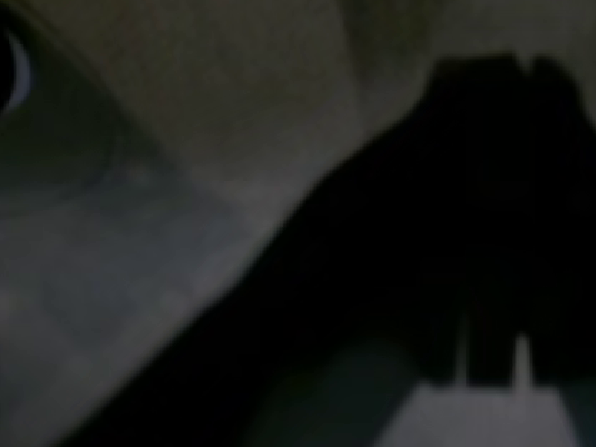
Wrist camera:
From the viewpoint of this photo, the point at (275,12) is 68.5 cm away.
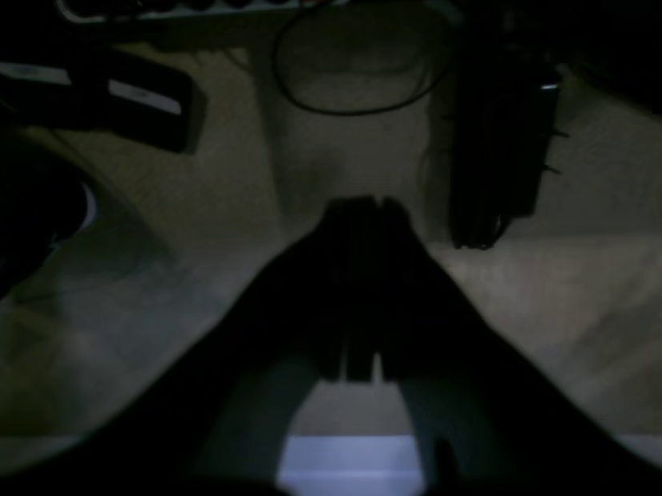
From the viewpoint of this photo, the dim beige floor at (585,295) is 75.8 cm away.
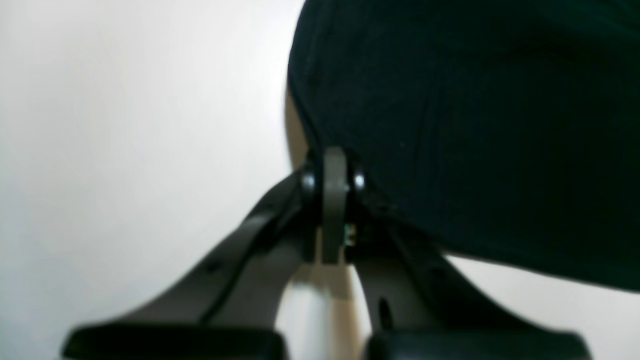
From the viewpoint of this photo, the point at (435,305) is 5.4 cm away.
